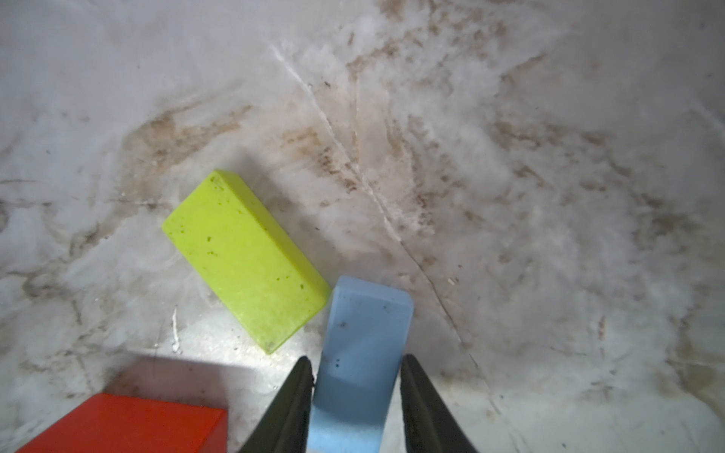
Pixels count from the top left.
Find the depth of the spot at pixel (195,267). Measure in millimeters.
It's 93 mm away.
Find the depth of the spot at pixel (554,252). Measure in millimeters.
It's 100 mm away.
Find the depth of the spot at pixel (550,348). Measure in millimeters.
It's 103 mm away.
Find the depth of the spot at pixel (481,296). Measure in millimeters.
It's 103 mm away.
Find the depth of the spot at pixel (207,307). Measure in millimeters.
It's 109 mm away.
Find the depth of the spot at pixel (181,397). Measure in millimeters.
It's 113 mm away.
